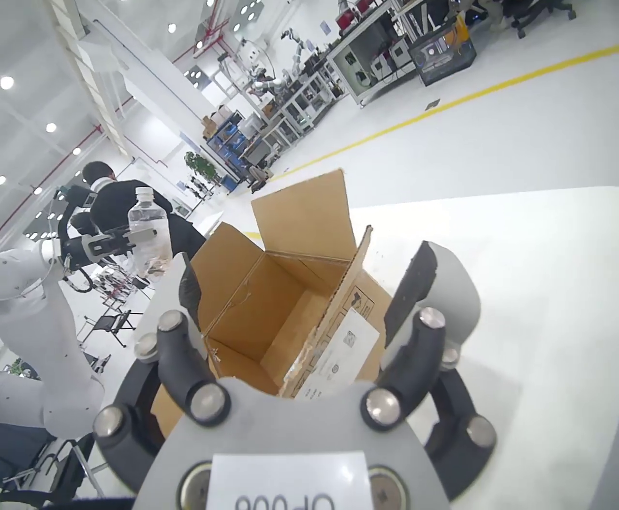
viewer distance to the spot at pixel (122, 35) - 4.714 meters.
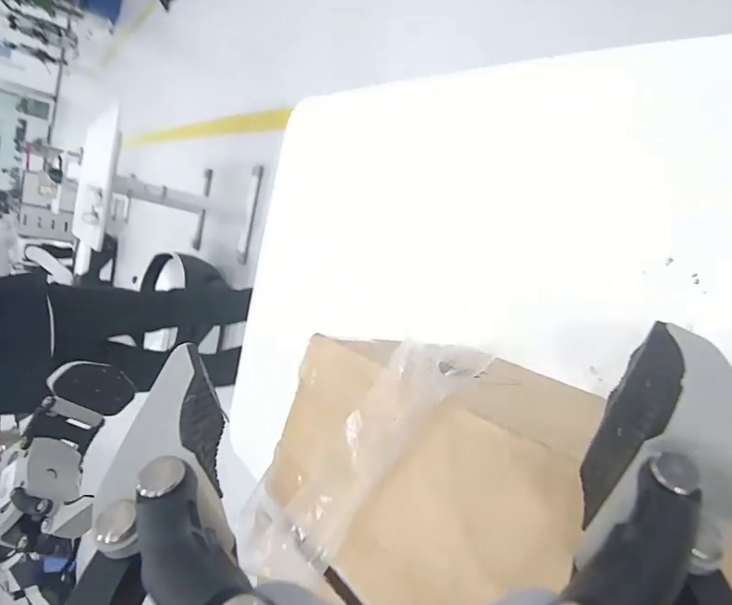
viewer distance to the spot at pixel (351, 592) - 0.223 meters.
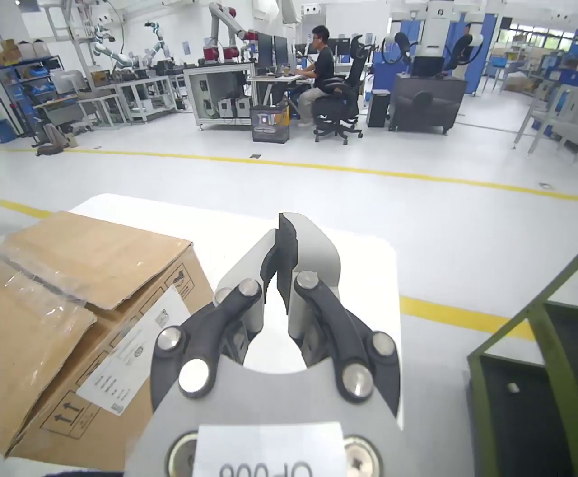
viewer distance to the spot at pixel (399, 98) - 2.744 meters.
